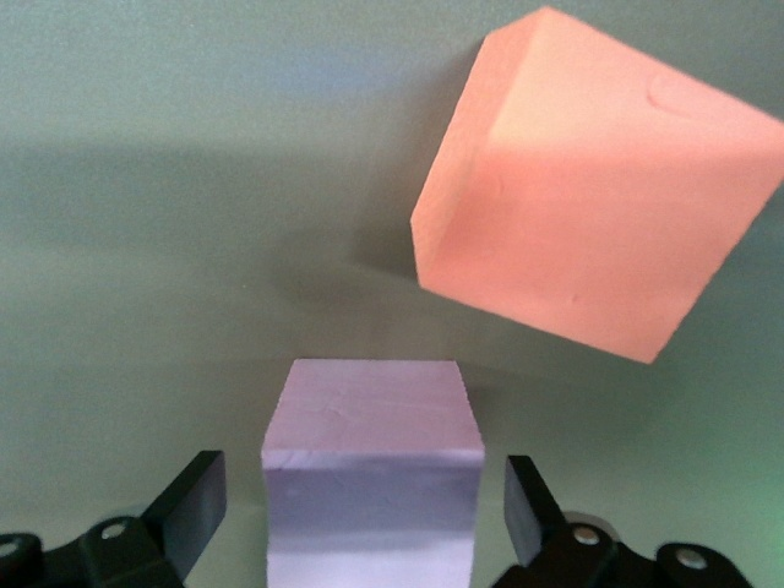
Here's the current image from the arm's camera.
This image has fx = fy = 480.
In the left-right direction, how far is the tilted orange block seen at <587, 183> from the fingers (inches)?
Right: 2.0 inches.
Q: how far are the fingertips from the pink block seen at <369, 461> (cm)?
4.4 centimetres.
